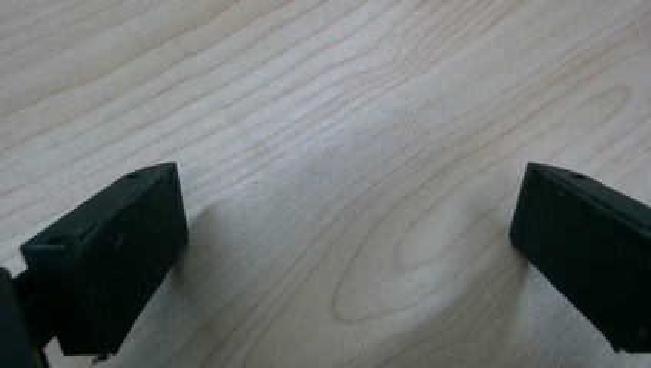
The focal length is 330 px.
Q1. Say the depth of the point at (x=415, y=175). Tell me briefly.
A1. The distance from the camera to the point at (x=415, y=175) is 10.7 centimetres.

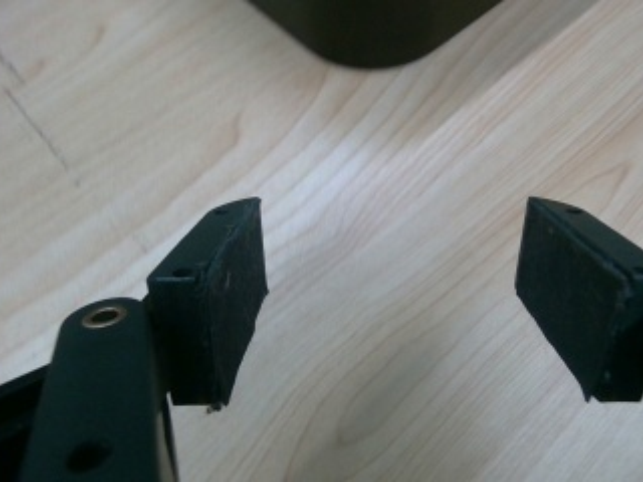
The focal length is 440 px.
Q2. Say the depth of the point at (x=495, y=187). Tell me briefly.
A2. The distance from the camera to the point at (x=495, y=187) is 17.5 centimetres.

